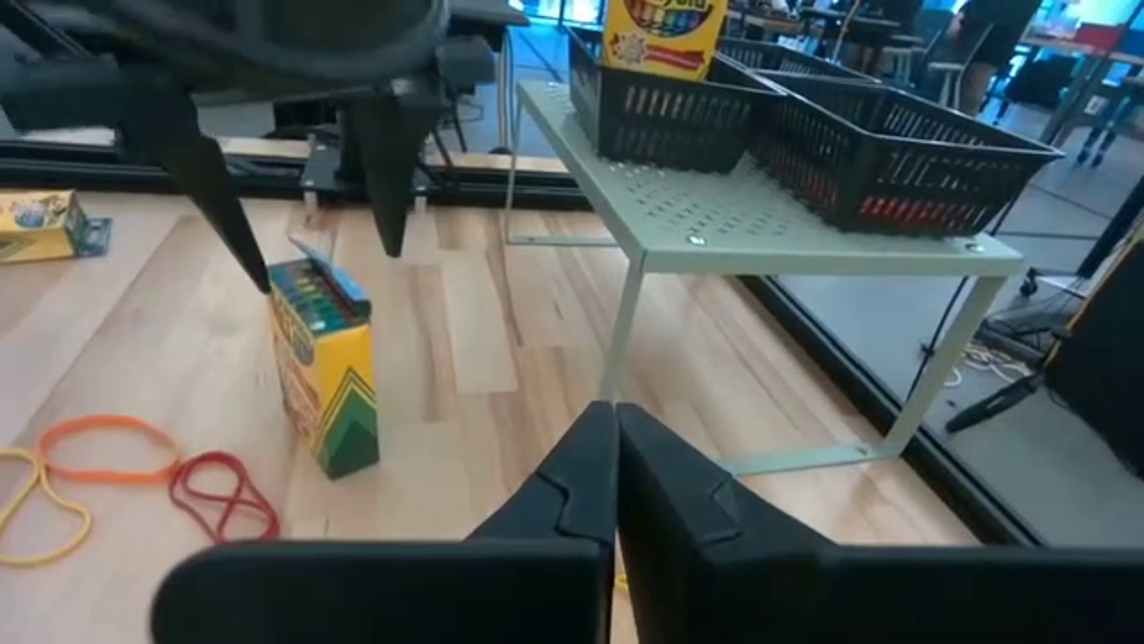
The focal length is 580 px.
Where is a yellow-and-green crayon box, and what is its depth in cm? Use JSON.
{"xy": [326, 372], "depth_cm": 27.0}
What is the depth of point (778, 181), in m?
0.362
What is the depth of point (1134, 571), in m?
0.033
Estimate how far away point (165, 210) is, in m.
0.532
